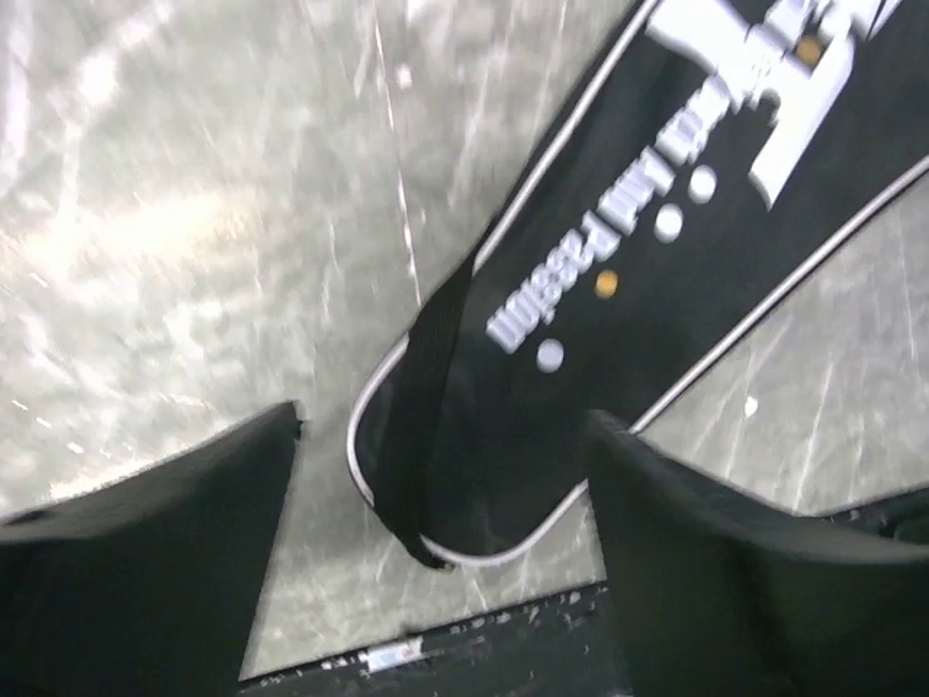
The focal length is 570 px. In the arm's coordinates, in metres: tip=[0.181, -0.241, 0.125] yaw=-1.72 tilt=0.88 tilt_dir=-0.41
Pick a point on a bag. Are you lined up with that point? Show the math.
Bag: pixel (733, 134)
Spot straight below the gripper: (387, 385)
Gap right in the image ≈ 0.152 m
Gap up in the image ≈ 0.111 m
Image right, in the arm's axes = (cos(yaw), sin(yaw)) = (cos(-1.72), sin(-1.72)) = (-0.149, -0.989)
Image up, in the arm's axes = (-sin(yaw), cos(yaw)) = (0.989, -0.149)
Move = gap right × image right + gap up × image up = 0.152 × (-0.149, -0.989) + 0.111 × (0.989, -0.149) = (0.087, -0.167) m
Goal = tip + move = (0.181, -0.241) + (0.087, -0.167) = (0.268, -0.408) m
Length of the move = √(0.087² + (-0.167)²) = 0.188 m
Lined up (within 0.02 m)? 0.188 ≥ 0.02, so no
